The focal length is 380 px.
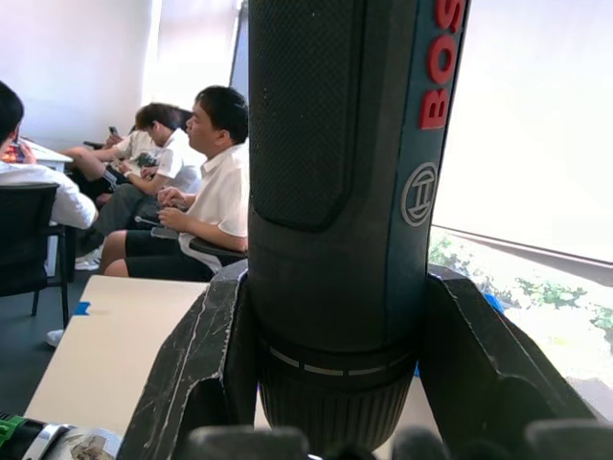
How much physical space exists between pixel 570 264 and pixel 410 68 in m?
0.896

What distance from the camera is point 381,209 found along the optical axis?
0.061 meters

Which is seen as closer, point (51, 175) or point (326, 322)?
point (326, 322)

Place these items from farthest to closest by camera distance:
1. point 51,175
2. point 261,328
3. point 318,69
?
1. point 51,175
2. point 261,328
3. point 318,69

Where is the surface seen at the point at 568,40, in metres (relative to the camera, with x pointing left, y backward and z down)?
(-0.578, -0.821, -0.411)

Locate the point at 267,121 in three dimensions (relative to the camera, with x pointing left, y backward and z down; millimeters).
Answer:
(6, -63, -18)

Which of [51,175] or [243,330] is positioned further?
[51,175]

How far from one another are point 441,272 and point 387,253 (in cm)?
2.2

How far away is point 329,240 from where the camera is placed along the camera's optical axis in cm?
6.2

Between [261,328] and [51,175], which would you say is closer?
[261,328]

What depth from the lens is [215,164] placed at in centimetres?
136.7

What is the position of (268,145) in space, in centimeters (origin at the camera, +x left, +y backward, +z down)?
(0.6, -6.4, -1.4)

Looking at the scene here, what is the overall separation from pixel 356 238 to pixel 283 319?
0.076 feet

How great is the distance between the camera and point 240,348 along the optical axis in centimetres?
6.9

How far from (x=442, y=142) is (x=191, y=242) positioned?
50.62 inches

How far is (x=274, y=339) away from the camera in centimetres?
7.6

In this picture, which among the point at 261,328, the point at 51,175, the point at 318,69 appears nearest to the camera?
the point at 318,69

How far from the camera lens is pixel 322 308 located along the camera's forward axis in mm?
68

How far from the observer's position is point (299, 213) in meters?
0.062

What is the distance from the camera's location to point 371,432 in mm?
83

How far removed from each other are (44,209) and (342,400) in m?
1.384

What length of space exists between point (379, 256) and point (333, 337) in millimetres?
18

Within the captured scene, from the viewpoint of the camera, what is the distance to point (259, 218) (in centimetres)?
6.9
